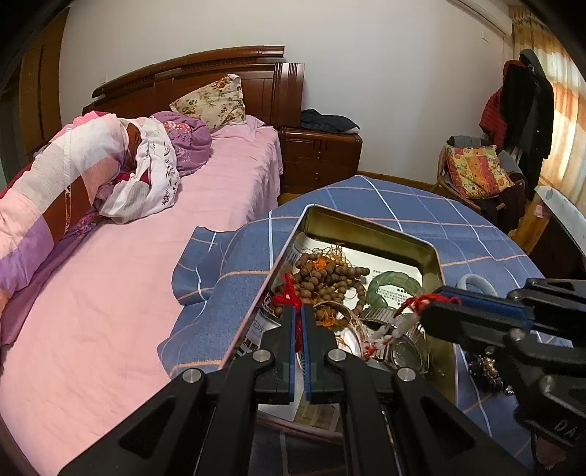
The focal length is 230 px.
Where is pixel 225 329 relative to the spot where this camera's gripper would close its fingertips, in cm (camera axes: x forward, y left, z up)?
(3.6, 5.5, -2.6)

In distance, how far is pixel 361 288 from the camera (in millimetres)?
206

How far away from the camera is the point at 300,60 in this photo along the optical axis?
1.201 meters

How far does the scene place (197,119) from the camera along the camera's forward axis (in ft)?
2.607

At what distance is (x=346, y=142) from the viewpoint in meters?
1.282

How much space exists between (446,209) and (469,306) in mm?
365

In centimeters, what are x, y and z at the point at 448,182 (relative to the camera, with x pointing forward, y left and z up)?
(103.7, -88.6, 40.9)

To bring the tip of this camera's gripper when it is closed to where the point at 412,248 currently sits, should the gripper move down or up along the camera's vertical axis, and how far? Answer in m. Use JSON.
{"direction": "up", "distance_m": 0.039}

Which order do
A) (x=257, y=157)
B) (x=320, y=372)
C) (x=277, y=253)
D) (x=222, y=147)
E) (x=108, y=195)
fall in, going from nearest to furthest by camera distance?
(x=320, y=372) → (x=277, y=253) → (x=108, y=195) → (x=257, y=157) → (x=222, y=147)

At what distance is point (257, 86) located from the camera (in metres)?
1.162

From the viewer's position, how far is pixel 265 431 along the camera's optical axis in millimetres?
111

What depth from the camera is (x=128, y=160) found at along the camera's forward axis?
547mm

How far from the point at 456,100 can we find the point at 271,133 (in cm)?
170.3

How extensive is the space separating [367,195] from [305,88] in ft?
4.984

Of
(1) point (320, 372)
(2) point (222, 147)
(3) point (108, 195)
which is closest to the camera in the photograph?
(1) point (320, 372)

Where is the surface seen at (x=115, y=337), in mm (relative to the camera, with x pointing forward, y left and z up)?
(273, 307, -144)

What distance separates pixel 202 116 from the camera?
104.3 centimetres

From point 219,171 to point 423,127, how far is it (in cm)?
176.4

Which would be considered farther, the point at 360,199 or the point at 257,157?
the point at 257,157

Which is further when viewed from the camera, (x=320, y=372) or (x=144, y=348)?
(x=144, y=348)

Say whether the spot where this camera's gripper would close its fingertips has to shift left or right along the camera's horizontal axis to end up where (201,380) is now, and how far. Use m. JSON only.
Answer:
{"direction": "left", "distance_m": 0.031}

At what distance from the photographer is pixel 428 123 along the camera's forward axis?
1.471 m

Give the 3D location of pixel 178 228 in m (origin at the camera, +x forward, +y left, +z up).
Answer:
(0.498, 0.286, 0.059)

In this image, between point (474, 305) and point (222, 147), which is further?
point (222, 147)

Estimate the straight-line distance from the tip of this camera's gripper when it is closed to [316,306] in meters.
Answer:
0.041

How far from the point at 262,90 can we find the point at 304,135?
431 mm

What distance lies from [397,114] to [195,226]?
5.884 feet
